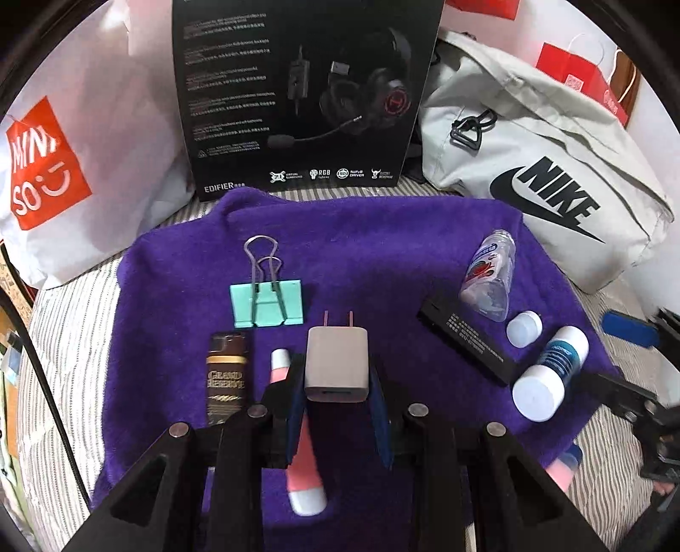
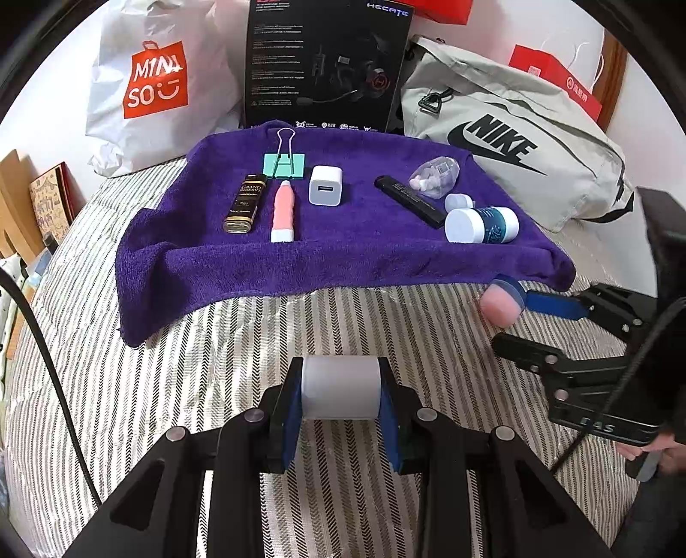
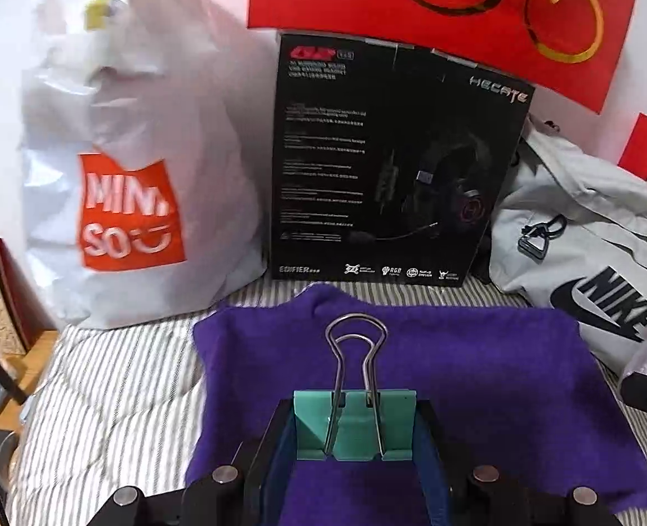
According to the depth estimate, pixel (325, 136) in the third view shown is 10.1 in from the camera.
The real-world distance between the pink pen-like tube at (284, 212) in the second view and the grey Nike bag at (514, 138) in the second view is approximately 12.2 in.
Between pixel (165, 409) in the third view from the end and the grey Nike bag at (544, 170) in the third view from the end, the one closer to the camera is pixel (165, 409) in the third view from the end.
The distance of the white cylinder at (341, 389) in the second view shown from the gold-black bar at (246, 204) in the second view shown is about 6.5 in.
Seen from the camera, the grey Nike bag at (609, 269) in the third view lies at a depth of 9.7 in.
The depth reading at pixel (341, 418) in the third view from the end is 5.0 in.
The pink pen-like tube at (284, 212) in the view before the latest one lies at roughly 7.5 in from the camera.
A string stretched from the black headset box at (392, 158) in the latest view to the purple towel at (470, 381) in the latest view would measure 7.7 in.
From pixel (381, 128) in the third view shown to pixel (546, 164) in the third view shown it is 5.9 in.
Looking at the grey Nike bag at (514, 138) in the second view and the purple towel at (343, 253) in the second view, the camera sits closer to the purple towel.
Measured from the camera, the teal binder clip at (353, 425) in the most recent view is 4.0 in away.
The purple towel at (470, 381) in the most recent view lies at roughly 9.9 in from the camera.
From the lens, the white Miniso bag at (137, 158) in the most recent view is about 6.5 in away.
